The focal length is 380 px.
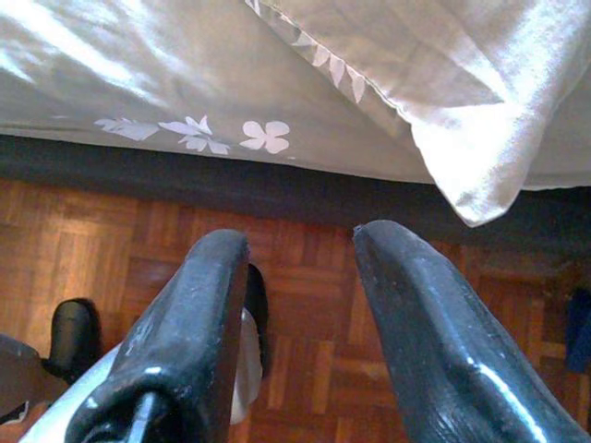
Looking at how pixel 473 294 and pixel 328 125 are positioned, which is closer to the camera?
pixel 473 294

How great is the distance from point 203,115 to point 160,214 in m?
0.450

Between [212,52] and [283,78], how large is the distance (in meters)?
0.047

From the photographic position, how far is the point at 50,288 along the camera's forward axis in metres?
0.655

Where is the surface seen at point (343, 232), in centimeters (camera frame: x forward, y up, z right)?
(68.4, -2.8, 8.6)

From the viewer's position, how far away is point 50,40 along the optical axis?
0.745 feet

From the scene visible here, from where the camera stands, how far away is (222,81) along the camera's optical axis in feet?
0.795

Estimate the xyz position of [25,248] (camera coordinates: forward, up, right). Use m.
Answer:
(0.657, -0.057, -0.482)

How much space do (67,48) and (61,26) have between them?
0.012m

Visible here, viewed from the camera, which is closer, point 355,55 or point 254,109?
point 355,55

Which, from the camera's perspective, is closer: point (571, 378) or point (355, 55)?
point (355, 55)

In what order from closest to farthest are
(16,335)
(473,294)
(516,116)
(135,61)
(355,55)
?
(473,294) < (516,116) < (355,55) < (135,61) < (16,335)

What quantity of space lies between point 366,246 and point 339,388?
2.155 feet

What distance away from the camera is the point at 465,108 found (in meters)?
0.160

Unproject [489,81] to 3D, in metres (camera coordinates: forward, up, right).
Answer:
(0.149, 0.055, 0.078)

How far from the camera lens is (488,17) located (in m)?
0.140

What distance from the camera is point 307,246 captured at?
2.243 feet

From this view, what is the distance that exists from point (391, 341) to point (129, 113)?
0.859ft

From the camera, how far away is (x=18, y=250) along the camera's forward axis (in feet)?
2.151

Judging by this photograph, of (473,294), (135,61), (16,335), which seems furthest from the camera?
(16,335)

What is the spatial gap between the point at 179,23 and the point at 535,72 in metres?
0.191

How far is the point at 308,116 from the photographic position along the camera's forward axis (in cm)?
26.1

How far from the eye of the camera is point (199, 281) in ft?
0.221
